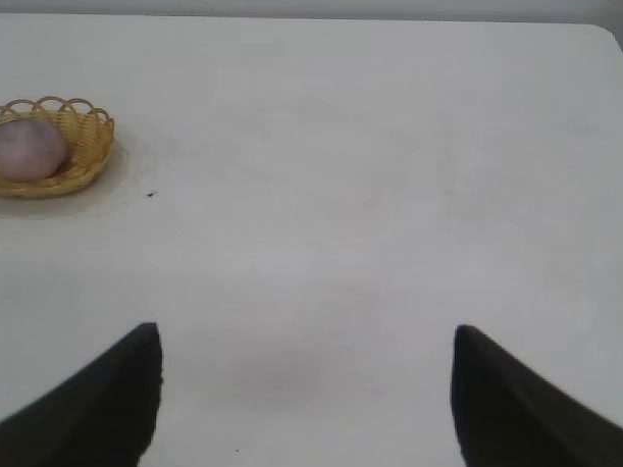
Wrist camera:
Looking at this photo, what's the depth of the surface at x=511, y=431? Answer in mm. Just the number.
93
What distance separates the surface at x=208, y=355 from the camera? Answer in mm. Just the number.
359
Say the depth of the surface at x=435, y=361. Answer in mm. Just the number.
353
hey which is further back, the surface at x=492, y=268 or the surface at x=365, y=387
surface at x=492, y=268
